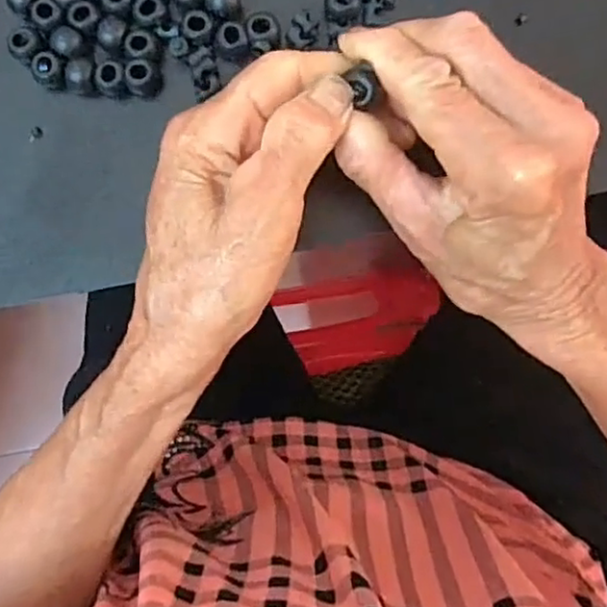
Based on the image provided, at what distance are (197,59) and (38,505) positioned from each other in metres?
0.195

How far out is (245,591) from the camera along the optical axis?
0.276 m

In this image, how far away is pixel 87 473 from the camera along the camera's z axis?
10.52 inches

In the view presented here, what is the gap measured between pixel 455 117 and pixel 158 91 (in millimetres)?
141

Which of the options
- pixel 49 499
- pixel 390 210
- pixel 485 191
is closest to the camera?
pixel 485 191

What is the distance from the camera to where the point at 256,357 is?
54.0 centimetres

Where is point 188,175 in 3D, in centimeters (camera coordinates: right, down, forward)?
(-3.9, -4.4, 21.8)

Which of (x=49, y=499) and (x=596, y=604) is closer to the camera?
(x=49, y=499)

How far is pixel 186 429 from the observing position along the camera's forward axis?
1.358 ft

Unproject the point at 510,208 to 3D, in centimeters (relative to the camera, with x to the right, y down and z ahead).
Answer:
(6.4, -3.1, 21.3)

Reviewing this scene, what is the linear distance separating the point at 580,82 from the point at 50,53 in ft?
0.804

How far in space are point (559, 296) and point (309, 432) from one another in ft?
0.677

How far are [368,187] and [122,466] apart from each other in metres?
0.146

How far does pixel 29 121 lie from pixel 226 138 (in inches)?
4.59

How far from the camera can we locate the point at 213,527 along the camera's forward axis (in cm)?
34.5

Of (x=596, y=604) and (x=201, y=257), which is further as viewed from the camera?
(x=596, y=604)

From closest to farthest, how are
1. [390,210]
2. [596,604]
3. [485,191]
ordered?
[485,191] < [390,210] < [596,604]

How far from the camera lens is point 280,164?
211mm

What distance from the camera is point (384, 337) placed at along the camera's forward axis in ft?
1.792

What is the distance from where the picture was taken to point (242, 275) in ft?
0.713

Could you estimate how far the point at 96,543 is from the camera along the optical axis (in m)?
0.296

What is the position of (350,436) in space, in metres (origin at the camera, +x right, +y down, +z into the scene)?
(0.026, 0.076, 0.421)

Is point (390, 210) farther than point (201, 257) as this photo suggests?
Yes
